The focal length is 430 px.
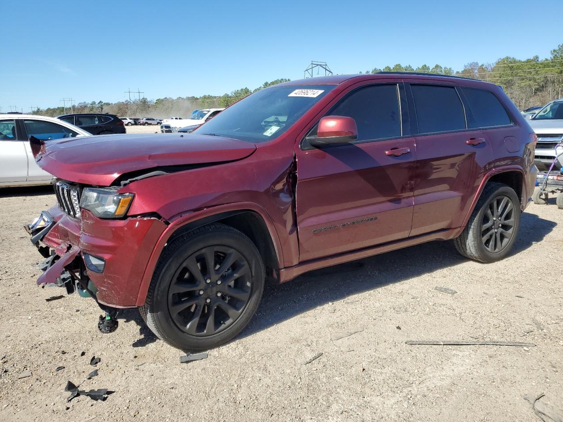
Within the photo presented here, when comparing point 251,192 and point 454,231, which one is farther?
point 454,231

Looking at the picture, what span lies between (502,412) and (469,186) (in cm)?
240

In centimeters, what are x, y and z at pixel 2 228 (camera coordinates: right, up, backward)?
(-404, -25, -623)

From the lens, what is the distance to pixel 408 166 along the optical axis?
3.76 metres

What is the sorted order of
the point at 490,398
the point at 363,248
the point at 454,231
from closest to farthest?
the point at 490,398, the point at 363,248, the point at 454,231

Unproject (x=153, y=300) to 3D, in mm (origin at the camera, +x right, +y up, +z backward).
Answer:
(-817, -567, -2735)

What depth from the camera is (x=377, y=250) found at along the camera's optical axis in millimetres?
3778

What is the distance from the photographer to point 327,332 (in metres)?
3.26

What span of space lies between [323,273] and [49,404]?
105 inches

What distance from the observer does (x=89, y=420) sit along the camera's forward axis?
2.35 meters

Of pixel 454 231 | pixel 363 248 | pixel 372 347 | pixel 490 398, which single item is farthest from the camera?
pixel 454 231

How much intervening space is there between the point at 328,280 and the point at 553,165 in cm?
569

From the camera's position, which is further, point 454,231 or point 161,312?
point 454,231

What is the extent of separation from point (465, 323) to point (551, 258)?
7.26 ft

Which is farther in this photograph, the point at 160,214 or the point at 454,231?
the point at 454,231

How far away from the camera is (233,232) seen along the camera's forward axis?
9.72ft

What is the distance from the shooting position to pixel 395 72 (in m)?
3.95

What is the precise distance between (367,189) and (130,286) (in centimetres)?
197

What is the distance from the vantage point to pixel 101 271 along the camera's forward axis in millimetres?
2645

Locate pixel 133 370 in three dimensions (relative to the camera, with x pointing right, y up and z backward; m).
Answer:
(-0.97, -1.04, -2.81)

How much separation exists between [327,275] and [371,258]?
78 cm

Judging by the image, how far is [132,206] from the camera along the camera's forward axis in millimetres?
2551

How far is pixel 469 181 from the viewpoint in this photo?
4230mm
